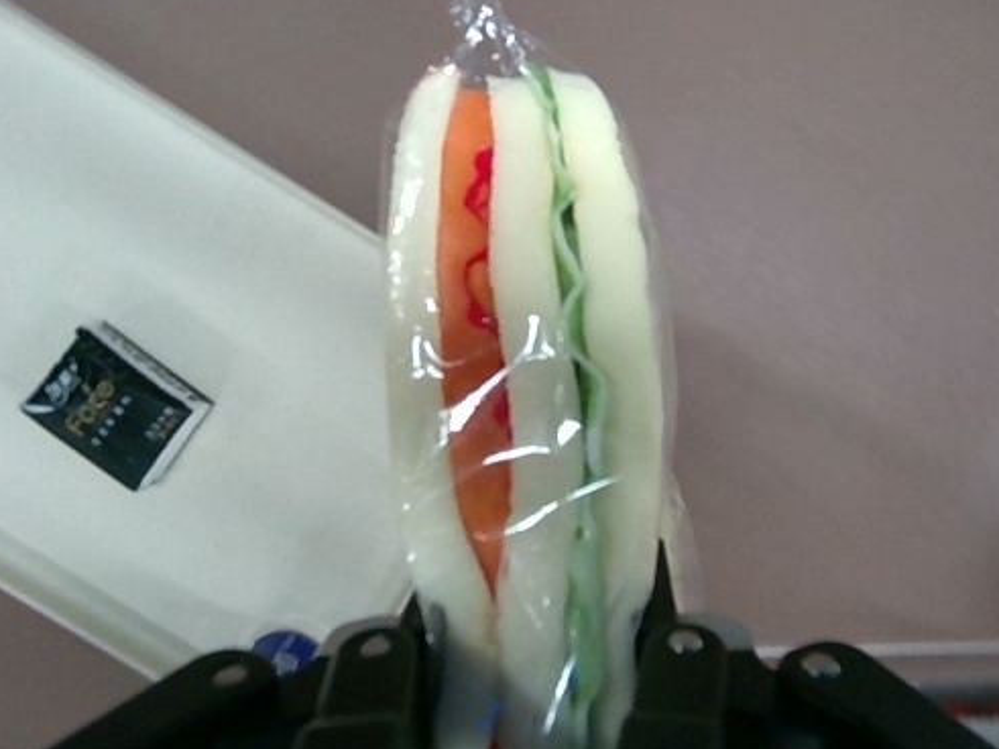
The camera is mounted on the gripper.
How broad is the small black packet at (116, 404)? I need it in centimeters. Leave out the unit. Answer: 7.4
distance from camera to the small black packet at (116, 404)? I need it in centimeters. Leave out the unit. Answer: 39.2
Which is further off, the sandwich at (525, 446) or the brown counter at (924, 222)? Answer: brown counter
